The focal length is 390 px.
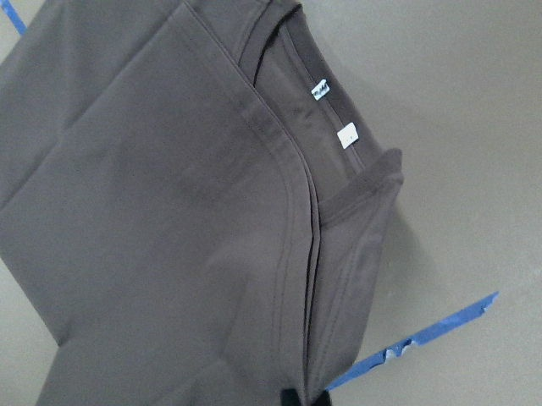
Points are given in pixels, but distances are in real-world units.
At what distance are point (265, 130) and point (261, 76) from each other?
0.04 m

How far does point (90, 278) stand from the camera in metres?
0.37

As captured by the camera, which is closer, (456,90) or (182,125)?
(456,90)

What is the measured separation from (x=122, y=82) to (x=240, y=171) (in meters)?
0.13

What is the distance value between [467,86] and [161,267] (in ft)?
0.93

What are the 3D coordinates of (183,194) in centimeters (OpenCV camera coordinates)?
(-7.6, -0.7, 33.6)

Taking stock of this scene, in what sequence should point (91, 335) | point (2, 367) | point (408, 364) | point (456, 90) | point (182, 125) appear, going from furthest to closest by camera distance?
point (2, 367) → point (91, 335) → point (182, 125) → point (408, 364) → point (456, 90)

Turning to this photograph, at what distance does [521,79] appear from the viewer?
259 millimetres

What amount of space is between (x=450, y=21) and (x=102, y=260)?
13.71 inches

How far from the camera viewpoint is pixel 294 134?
30.3 cm

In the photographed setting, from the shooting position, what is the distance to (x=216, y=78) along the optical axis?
31.6 centimetres

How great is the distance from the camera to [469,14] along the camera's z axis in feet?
0.86

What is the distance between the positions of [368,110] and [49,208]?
0.31m

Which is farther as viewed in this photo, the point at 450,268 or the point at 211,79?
the point at 211,79

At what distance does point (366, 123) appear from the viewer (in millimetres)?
289

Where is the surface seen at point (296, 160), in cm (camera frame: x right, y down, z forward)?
(1.9, -3.2, 30.3)

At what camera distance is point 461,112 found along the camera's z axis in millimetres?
271

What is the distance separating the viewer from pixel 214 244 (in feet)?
1.09

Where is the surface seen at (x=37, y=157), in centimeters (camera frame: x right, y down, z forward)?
(-22.5, -4.2, 37.6)

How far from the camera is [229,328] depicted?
0.33 m

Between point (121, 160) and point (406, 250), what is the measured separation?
252 mm

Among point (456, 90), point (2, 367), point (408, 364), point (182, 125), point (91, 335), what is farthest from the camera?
point (2, 367)

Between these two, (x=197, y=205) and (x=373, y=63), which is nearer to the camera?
(x=373, y=63)
